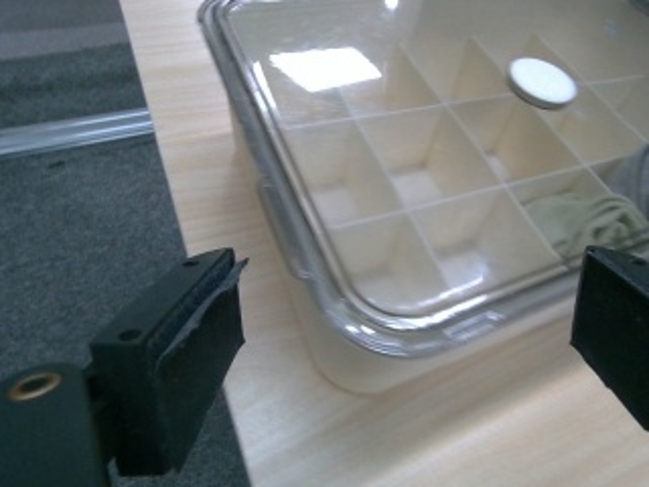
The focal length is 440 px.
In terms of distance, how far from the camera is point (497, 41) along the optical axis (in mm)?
304

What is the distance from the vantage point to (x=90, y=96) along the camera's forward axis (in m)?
1.23

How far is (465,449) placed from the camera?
18.8 centimetres

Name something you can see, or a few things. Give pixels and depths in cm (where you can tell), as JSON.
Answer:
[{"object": "white round disc", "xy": [542, 82], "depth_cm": 20.8}, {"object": "box", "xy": [463, 193]}, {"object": "transparent lid", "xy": [341, 122]}]

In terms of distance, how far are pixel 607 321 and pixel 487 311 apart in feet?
0.20

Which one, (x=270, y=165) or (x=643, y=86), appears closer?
(x=270, y=165)

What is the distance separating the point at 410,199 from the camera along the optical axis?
26.5 centimetres

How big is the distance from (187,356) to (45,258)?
103.2 centimetres

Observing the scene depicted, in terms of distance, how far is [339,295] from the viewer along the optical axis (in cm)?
13.7

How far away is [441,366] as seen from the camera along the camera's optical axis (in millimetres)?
207

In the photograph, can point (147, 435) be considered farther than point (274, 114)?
No

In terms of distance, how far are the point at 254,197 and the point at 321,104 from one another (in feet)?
0.22

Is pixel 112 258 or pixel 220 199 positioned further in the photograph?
pixel 112 258

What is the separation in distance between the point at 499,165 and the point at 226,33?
0.19m

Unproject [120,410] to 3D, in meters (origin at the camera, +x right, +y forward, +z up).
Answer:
(-0.030, 0.068, -0.025)

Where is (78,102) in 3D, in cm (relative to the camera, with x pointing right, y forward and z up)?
(-64.7, 121.3, 37.3)

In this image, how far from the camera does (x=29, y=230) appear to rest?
3.223 feet

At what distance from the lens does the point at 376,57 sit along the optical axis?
0.28 meters
